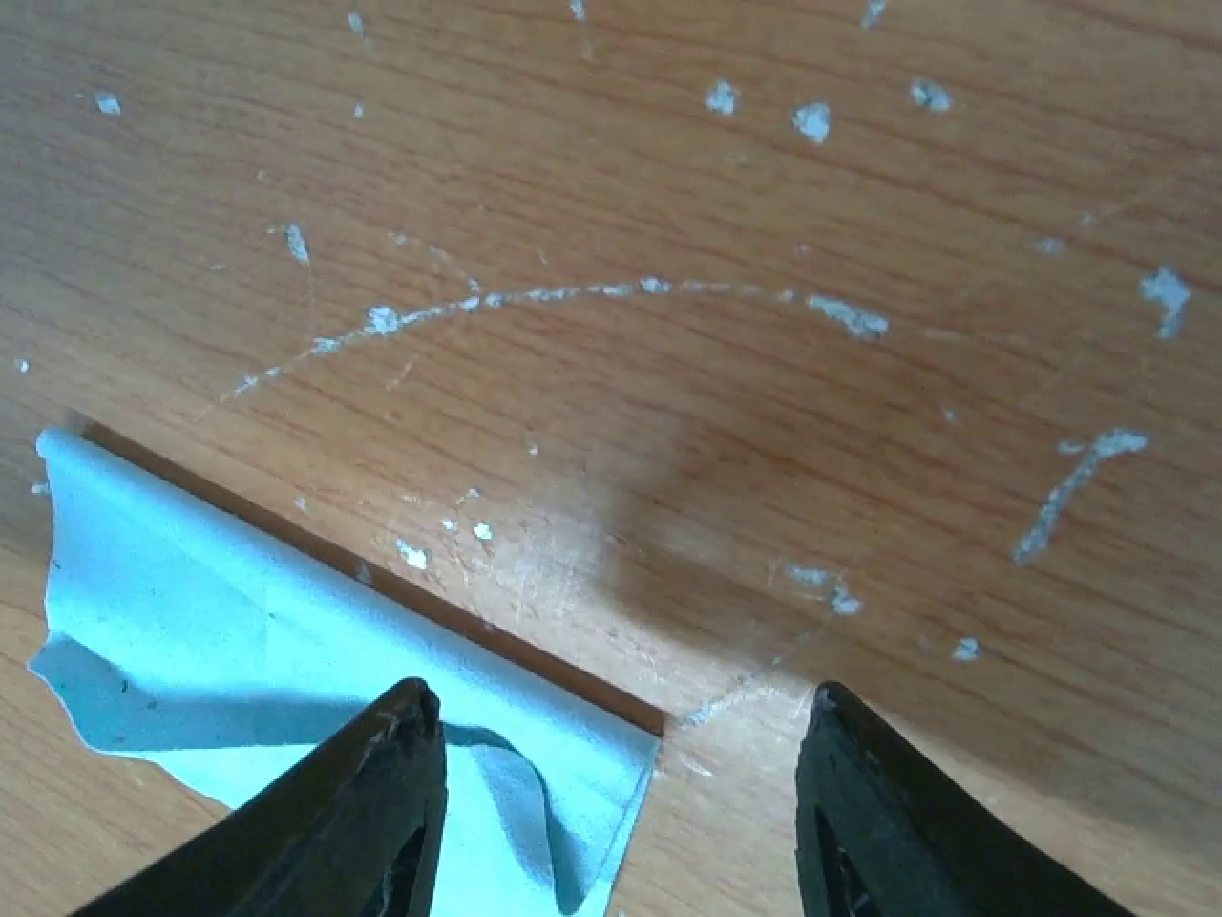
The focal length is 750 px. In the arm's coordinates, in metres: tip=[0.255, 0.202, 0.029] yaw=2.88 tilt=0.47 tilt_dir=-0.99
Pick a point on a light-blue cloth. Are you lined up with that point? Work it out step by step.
Light-blue cloth: at (205, 654)
Spot straight below the gripper: (671, 645)
Gap right in the picture ≈ -0.100 m
Gap up in the picture ≈ -0.017 m
Picture right, in the arm's axes = (cos(yaw), sin(yaw)) = (cos(2.88), sin(2.88)) = (-0.966, 0.259)
Picture up, in the arm's axes = (-sin(yaw), cos(yaw)) = (-0.259, -0.966)
Move = gap right × picture right + gap up × picture up = -0.100 × (-0.966, 0.259) + (-0.017) × (-0.259, -0.966) = (0.101, -0.009) m
New position = tip + move = (0.255, 0.202) + (0.101, -0.009) = (0.356, 0.193) m
Distance to move = √(0.101² + (-0.009)²) = 0.101 m
Lined up (within 0.02 m)? 0.101 ≥ 0.02, so no
